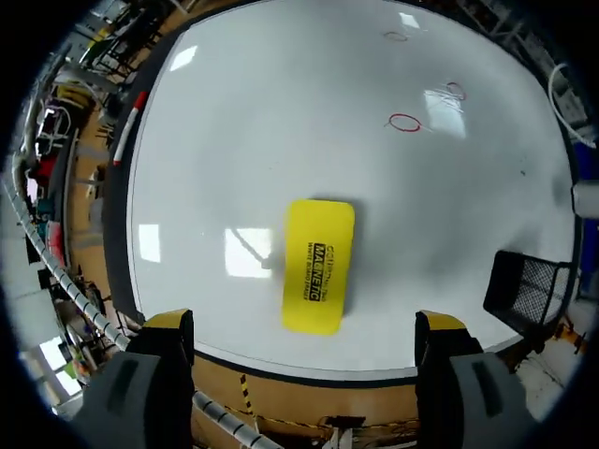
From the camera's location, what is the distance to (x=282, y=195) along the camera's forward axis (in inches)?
6.83

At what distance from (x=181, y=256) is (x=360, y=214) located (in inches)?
7.75

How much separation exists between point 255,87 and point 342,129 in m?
0.110

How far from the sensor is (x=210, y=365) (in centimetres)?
21.6

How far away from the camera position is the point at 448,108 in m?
0.144

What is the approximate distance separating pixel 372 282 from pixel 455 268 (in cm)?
9.2

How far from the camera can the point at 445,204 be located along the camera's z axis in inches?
6.00

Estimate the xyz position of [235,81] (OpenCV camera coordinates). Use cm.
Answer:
(-8.2, -17.4, 17.5)

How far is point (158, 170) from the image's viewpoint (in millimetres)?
194

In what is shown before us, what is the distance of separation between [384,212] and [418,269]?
6.4 cm

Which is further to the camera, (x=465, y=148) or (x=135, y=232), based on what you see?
(x=135, y=232)

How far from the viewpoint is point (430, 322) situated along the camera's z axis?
0.271 ft

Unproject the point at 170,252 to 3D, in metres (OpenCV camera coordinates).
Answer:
(-0.159, 0.027, 0.195)

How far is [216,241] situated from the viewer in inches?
7.28

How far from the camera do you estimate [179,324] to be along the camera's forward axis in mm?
79

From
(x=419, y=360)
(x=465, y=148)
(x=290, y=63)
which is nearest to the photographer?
(x=419, y=360)

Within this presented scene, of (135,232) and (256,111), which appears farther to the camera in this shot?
(135,232)

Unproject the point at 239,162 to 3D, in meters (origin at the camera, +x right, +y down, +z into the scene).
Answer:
(-0.064, -0.065, 0.178)

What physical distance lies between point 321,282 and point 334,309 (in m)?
0.025

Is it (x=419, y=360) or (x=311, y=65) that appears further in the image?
(x=311, y=65)

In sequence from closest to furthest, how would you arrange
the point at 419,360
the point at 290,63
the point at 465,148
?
the point at 419,360
the point at 465,148
the point at 290,63

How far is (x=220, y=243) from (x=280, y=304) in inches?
3.30

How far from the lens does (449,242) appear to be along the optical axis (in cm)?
15.3
